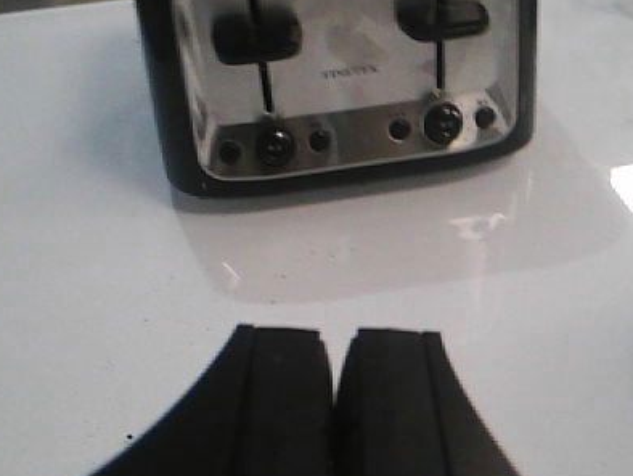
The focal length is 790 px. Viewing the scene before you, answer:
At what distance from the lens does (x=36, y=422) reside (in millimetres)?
417

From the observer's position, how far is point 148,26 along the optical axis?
0.474m

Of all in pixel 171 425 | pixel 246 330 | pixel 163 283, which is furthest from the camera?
pixel 163 283

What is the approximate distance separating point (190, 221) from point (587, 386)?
0.279 m

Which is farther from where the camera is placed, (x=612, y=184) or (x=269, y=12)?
(x=612, y=184)

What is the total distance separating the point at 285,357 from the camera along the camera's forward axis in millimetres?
108

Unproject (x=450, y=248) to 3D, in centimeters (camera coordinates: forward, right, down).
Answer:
(49.9, 8.5, 0.7)

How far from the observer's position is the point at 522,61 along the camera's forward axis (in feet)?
1.673

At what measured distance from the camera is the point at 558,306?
45.0 cm

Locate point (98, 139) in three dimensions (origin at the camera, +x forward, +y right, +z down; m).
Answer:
(0.643, -0.176, -0.080)

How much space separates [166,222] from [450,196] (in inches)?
7.76

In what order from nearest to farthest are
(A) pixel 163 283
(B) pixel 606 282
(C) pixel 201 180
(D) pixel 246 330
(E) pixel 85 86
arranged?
1. (D) pixel 246 330
2. (B) pixel 606 282
3. (A) pixel 163 283
4. (C) pixel 201 180
5. (E) pixel 85 86

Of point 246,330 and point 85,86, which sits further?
point 85,86

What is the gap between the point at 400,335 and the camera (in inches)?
4.54

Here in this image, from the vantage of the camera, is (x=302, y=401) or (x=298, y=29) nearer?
(x=302, y=401)

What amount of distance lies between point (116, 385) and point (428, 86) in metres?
0.268

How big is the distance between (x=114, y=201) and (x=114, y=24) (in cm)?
32.5

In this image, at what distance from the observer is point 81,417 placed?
0.417m

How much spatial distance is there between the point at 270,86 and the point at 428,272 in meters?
0.154

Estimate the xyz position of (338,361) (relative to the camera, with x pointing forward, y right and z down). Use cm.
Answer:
(43.3, 1.2, 6.7)

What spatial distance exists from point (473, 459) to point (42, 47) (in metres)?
0.791

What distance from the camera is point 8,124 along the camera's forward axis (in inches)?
26.44

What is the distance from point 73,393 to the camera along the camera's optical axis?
0.430 m
